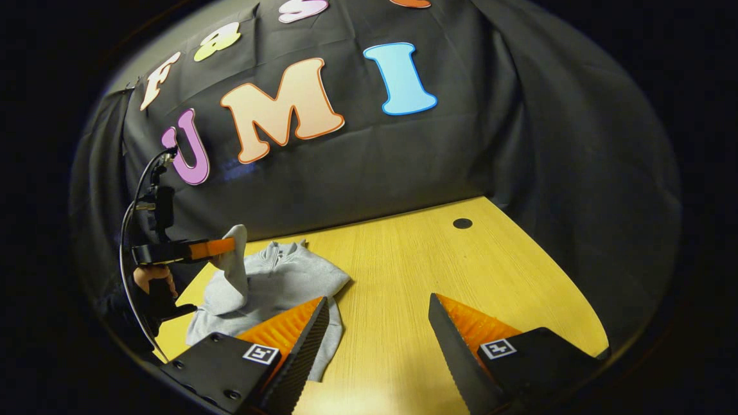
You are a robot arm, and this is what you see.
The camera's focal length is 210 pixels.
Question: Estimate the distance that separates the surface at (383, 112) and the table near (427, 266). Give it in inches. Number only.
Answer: 19.5

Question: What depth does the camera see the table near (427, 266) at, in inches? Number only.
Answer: 16.6

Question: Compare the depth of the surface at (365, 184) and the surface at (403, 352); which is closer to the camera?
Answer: surface at (403, 352)

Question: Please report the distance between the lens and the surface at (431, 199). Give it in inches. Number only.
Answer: 25.5

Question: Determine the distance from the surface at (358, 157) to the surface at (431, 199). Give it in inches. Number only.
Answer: 11.0

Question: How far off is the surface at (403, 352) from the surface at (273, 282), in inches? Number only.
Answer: 14.6

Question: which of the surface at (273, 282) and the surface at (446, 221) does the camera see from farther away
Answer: surface at (446, 221)

